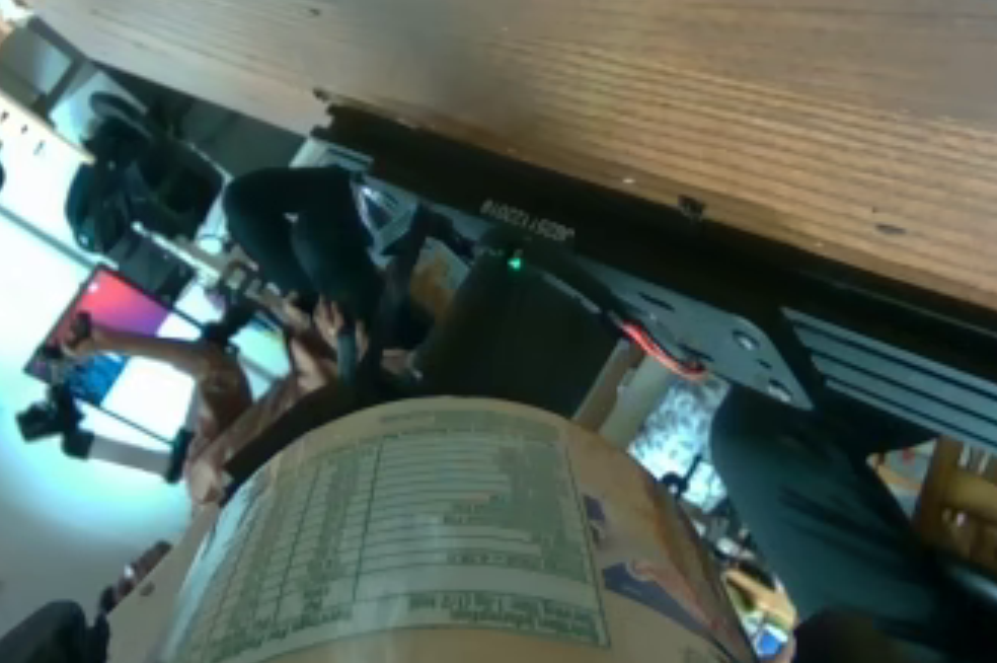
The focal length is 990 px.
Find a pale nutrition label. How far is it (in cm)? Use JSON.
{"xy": [417, 530], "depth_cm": 8.6}
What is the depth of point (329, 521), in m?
0.090
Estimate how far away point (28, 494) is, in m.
5.183
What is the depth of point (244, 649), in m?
0.078
